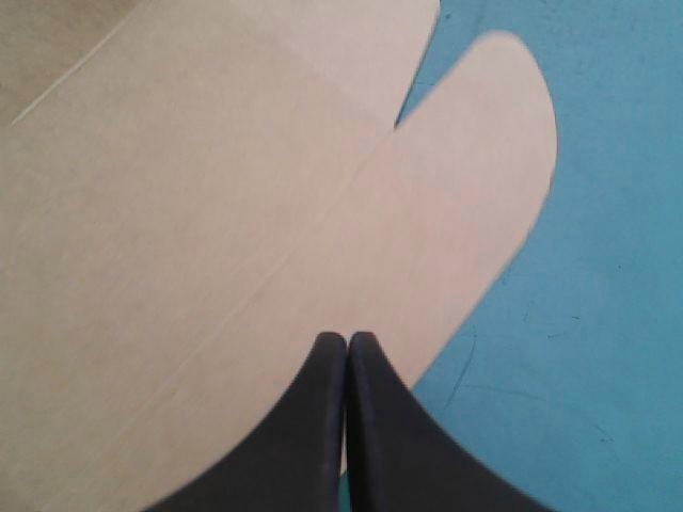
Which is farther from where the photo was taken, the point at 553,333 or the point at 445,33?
the point at 445,33

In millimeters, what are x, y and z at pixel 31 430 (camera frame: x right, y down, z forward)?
(-160, 103, 275)

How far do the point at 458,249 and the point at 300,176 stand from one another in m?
0.104

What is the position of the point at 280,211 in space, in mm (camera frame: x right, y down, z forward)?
(-36, -12, 316)

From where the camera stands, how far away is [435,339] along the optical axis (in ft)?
0.958

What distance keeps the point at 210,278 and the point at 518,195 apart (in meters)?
0.188

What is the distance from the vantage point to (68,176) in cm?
32.4

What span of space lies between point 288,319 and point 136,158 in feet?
0.456

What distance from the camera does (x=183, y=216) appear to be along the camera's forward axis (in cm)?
31.6

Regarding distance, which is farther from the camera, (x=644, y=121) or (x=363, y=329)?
(x=644, y=121)

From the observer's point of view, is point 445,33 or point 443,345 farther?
point 445,33

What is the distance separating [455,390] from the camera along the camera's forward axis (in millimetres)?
286

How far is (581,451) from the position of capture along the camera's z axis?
276mm

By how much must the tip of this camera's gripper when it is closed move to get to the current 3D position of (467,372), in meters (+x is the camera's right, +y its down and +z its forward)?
(0.068, 0.045, 0.166)

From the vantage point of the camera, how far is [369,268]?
306 mm

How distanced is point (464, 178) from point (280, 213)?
0.114m

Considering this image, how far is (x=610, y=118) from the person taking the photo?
1.087ft

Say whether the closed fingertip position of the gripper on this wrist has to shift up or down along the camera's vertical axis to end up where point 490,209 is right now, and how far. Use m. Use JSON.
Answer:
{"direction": "up", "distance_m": 0.045}

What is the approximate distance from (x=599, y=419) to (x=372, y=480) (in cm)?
26.0

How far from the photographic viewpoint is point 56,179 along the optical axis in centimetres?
32.3

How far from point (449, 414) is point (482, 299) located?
0.215 ft

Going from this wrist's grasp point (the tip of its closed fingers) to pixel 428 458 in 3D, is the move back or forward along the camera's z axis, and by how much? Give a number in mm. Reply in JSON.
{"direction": "back", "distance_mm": 50}

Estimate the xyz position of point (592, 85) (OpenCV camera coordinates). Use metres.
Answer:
(0.161, -0.093, 0.338)

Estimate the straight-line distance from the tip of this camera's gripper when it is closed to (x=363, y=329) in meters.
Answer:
0.172

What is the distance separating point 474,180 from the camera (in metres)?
0.320
